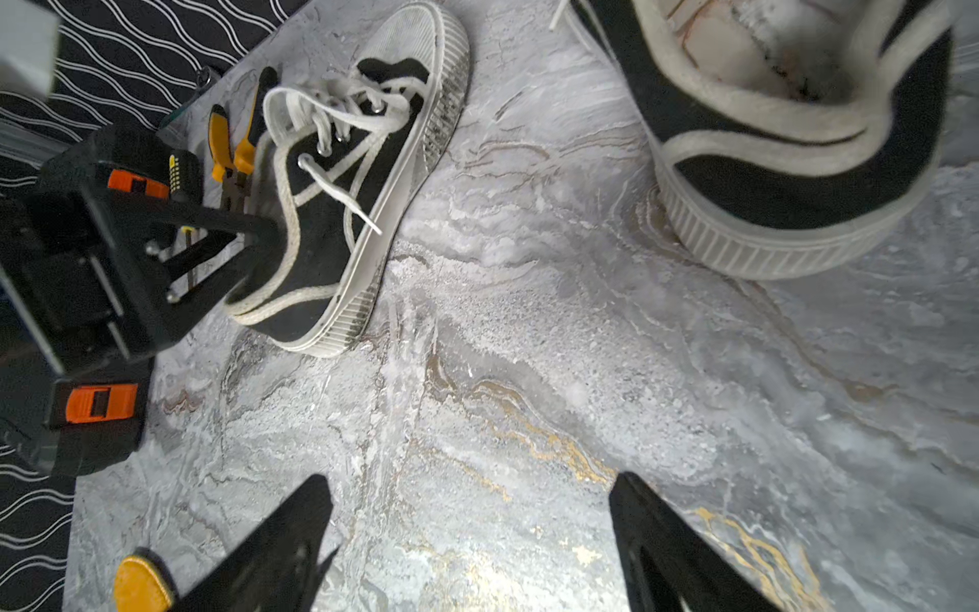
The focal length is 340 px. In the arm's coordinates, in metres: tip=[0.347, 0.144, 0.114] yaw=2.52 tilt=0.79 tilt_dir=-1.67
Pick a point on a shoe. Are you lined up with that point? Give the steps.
Shoe: at (352, 147)
Spot straight below the gripper: (563, 436)
Offset right in the image ≈ -0.120 m
Offset up in the image ≈ 0.167 m
Image right, in the arm's axes = (cos(yaw), sin(yaw)) = (cos(2.52), sin(2.52)) = (-0.813, 0.582)
Image up, in the arm's axes = (-sin(yaw), cos(yaw)) = (-0.582, -0.813)
Move = offset right * image right + offset up * image up = -0.120 * (-0.813, 0.582) + 0.167 * (-0.582, -0.813) = (0.000, -0.206) m
Target = tip + move = (0.347, 0.144) + (0.000, -0.206) = (0.347, -0.062) m
Distance to move = sqrt(0.000^2 + (-0.206)^2) = 0.206 m
Lined up (within 0.02 m)? 0.206 >= 0.02, so no
